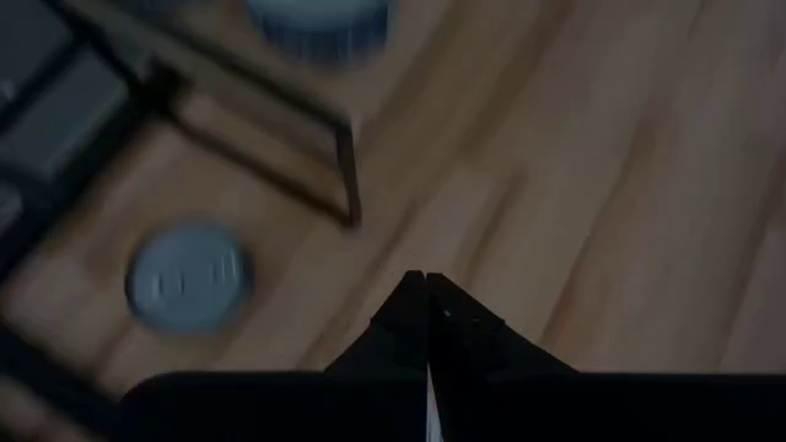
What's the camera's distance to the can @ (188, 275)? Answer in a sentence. Judging by eye, the can @ (188, 275) is 29.0 cm from the camera.
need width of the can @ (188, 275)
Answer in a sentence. To fit around the can @ (188, 275), the fingers should spread 8.7 cm.
